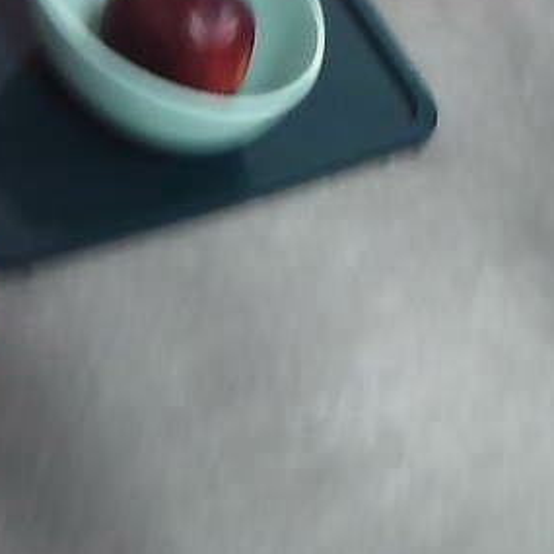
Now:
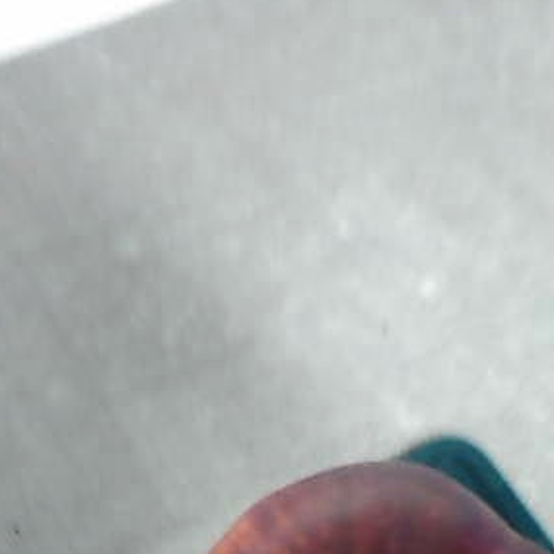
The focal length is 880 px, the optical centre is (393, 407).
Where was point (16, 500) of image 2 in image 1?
out of view
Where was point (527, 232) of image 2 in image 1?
out of view
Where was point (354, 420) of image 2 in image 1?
out of view
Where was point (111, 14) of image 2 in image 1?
out of view
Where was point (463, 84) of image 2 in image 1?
out of view
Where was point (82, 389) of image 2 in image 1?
out of view
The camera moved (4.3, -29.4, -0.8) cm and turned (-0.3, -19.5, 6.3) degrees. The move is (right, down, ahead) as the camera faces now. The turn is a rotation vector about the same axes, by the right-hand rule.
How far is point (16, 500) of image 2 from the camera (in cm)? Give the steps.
Match in image 1: out of view, so can't triangulate
Depth by eye ~ 44.9 cm
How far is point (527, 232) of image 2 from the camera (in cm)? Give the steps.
Match in image 1: out of view, so can't triangulate
Depth by eye ~ 56.3 cm
